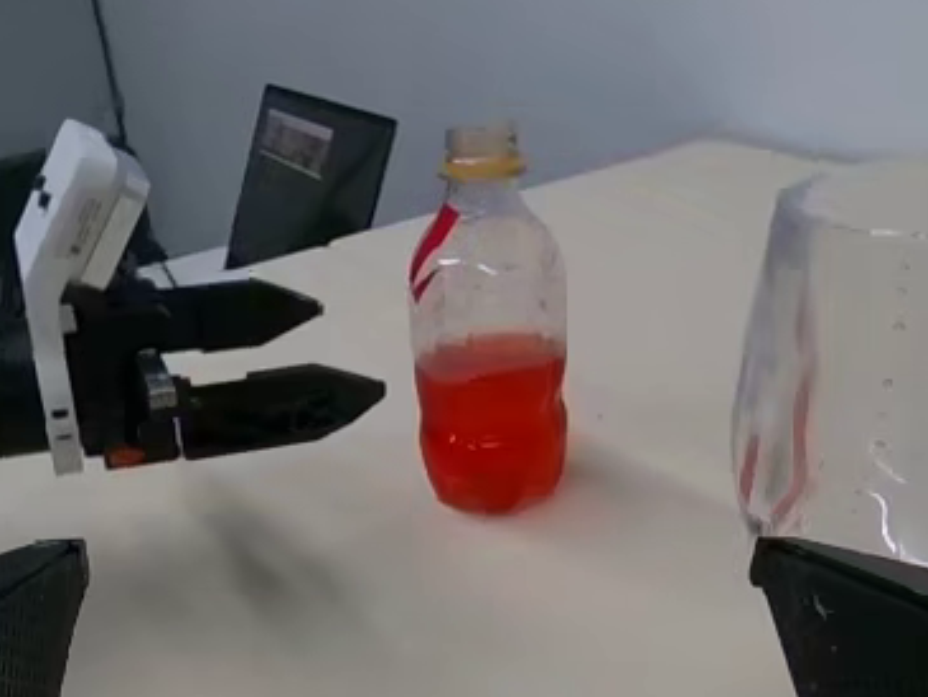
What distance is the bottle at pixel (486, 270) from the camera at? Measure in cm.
37.4 cm
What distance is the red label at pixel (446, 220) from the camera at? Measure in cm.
38.3 cm
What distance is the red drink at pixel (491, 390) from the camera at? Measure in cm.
39.6 cm
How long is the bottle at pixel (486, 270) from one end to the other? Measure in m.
0.154 m
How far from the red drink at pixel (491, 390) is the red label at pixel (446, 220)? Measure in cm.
6.8 cm
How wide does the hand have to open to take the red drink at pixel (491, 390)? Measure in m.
0.063 m
